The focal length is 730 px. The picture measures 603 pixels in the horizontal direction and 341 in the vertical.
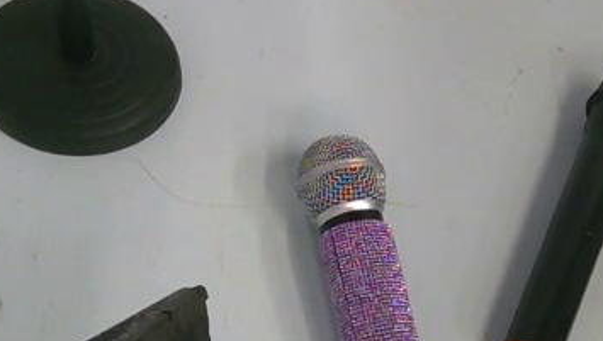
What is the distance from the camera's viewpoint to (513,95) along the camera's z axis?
1.668 feet

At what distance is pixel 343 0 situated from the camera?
52.2cm

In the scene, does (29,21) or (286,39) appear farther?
(286,39)

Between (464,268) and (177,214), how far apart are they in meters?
0.169

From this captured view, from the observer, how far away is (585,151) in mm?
457

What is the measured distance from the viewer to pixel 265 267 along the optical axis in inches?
16.20

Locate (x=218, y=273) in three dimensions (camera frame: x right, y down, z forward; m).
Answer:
(-0.043, 0.056, 0.404)

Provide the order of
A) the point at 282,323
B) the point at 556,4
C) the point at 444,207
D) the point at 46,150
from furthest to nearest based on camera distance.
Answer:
1. the point at 556,4
2. the point at 444,207
3. the point at 46,150
4. the point at 282,323

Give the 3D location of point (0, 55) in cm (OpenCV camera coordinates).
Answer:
(-15.9, -6.2, 43.3)

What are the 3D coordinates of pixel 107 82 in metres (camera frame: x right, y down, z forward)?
(-0.105, -0.049, 0.438)

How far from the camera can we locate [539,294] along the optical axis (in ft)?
1.317

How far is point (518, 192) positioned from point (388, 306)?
151 millimetres

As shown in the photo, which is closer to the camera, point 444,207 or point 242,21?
point 444,207

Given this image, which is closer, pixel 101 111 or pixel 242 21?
pixel 101 111

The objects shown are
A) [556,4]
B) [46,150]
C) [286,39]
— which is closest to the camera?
[46,150]

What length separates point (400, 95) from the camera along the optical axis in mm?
489

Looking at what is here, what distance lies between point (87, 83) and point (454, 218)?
22.6cm

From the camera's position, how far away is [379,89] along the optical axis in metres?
0.488

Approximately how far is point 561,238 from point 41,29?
32.1 centimetres

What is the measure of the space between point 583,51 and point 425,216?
0.211 metres

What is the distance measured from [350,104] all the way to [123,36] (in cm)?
14.0

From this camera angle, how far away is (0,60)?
0.431m

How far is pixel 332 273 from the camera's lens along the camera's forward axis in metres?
0.384
